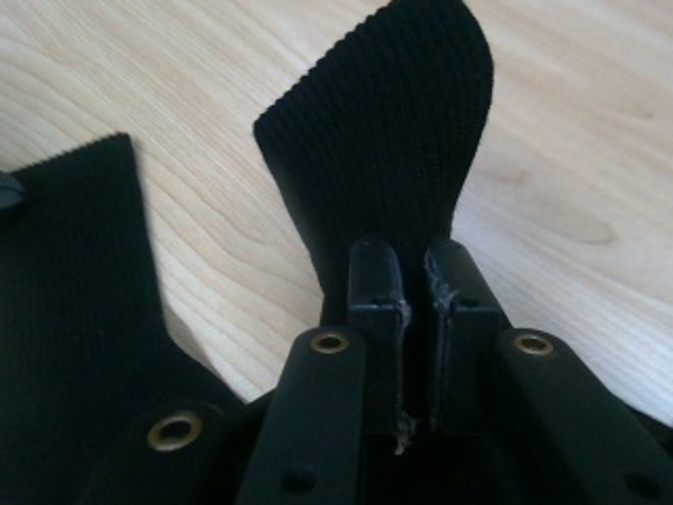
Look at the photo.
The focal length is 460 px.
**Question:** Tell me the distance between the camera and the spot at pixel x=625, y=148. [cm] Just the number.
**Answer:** 19.2

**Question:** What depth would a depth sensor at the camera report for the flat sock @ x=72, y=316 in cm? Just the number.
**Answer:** 19.1

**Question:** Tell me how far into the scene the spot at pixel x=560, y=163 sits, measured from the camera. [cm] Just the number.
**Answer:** 19.4

